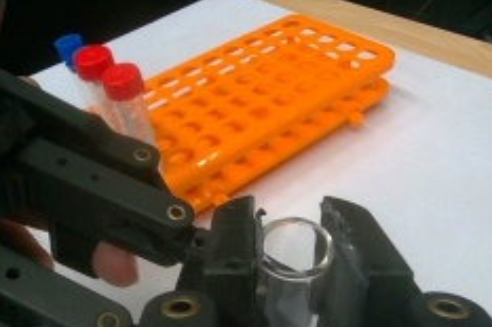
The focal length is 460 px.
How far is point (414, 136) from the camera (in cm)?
36.1
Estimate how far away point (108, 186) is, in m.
0.124
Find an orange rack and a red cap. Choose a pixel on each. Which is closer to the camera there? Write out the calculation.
Orange rack: pixel (254, 100), depth ≈ 33.6 cm
Red cap: pixel (123, 81), depth ≈ 23.1 cm
Depths: 23.1 < 33.6
Closer to the camera: red cap
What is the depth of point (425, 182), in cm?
32.5
